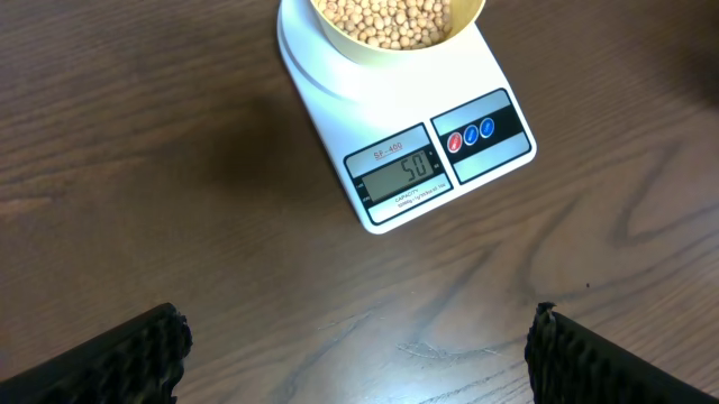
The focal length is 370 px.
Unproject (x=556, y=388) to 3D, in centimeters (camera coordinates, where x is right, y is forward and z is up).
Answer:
(4.6, 8.7, -4.5)

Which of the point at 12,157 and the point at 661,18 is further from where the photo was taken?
the point at 661,18

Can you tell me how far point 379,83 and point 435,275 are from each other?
148 millimetres

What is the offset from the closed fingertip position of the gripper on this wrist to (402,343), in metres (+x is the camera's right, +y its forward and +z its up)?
(0.030, 0.171, -0.070)

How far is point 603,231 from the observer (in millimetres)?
295

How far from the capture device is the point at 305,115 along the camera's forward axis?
29.0 cm

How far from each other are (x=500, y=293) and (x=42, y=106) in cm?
37.8

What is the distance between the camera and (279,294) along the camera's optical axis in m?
0.266

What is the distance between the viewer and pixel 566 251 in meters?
0.289

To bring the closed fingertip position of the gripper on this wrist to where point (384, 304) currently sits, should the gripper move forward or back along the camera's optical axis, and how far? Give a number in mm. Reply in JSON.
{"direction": "forward", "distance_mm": 175}

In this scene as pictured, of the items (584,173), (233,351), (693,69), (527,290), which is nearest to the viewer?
(233,351)

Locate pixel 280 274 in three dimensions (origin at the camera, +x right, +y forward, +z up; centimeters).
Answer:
(-6.1, 26.8, -5.3)

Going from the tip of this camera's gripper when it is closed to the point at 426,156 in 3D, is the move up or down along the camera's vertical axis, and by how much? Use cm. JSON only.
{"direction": "up", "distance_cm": 6.8}

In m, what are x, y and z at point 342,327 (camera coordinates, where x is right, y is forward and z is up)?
(-0.015, 0.265, -0.091)

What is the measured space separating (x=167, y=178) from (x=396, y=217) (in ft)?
0.568

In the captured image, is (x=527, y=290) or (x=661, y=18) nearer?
(x=527, y=290)

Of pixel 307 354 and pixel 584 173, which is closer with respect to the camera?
pixel 307 354

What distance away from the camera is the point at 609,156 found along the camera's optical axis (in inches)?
12.05

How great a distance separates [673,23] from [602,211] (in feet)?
0.654

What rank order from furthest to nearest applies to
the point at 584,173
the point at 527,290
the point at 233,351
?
the point at 584,173, the point at 527,290, the point at 233,351

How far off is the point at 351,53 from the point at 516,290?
212 mm

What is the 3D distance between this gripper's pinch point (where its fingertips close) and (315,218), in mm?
186

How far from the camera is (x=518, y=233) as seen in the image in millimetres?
288

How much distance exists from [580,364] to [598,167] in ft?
0.913

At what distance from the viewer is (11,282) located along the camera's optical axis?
25.2 cm

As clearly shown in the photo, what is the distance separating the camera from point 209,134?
0.924ft

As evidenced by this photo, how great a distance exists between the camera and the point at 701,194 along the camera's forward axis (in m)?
0.307
